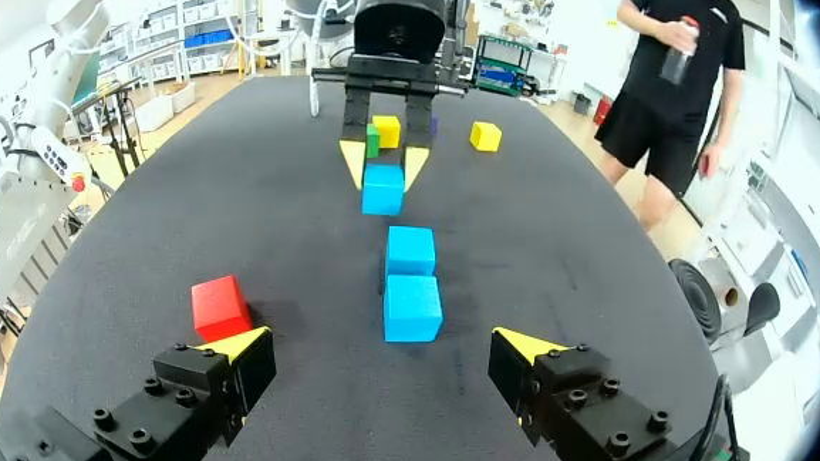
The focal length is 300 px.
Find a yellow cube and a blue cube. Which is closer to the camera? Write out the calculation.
Yellow cube: at (486, 134), depth ≈ 37.1 cm
Blue cube: at (414, 315), depth ≈ 15.7 cm
Compare the depths: 15.7 < 37.1
Answer: blue cube
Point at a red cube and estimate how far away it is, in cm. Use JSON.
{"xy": [218, 302], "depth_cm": 14.3}
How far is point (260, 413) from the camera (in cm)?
12.8
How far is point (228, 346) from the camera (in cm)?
8.0
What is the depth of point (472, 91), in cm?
61.7
